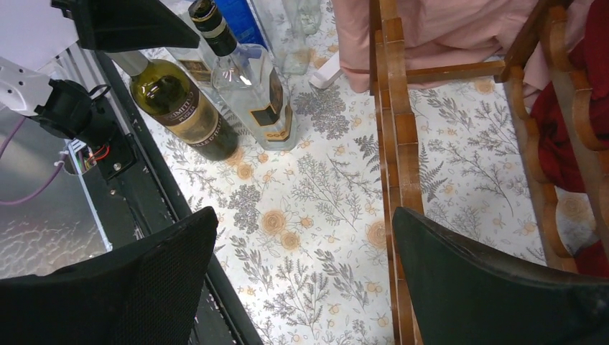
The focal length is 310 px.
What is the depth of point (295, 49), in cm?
60.9
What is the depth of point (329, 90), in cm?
56.6
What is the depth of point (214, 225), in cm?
14.8
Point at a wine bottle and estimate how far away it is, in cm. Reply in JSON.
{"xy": [166, 93], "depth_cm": 38.7}
